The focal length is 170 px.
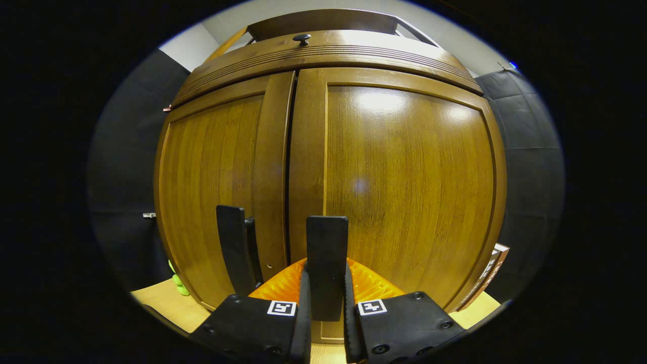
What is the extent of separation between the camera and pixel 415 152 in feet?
0.423

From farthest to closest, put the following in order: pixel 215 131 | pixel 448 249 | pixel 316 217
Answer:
1. pixel 215 131
2. pixel 448 249
3. pixel 316 217

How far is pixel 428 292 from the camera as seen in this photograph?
0.416 feet

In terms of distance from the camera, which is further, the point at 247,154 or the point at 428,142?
the point at 247,154

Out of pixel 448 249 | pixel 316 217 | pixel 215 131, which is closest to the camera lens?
pixel 316 217

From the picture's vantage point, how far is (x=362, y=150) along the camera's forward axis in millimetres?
135

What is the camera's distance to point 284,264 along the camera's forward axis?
0.146m

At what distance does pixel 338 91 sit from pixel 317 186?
0.109m

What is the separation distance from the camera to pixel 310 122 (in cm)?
13.7

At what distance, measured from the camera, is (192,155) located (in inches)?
6.22

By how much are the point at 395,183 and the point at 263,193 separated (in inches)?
4.74

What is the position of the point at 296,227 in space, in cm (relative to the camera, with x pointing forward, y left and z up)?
(14.0, 2.5, -4.2)

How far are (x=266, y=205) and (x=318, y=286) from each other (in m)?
0.094

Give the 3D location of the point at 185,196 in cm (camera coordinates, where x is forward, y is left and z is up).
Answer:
(16.0, 19.0, -1.6)

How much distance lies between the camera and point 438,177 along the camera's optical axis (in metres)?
0.126

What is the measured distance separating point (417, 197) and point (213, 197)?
214 millimetres

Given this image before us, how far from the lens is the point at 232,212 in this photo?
11.2 centimetres

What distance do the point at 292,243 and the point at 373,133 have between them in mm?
136

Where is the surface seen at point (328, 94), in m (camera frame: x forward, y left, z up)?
(0.137, -0.004, 0.102)

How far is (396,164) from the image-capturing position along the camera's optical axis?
0.431ft

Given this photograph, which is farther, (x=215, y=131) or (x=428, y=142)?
(x=215, y=131)

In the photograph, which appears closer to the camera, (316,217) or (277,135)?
(316,217)

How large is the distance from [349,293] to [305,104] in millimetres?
175
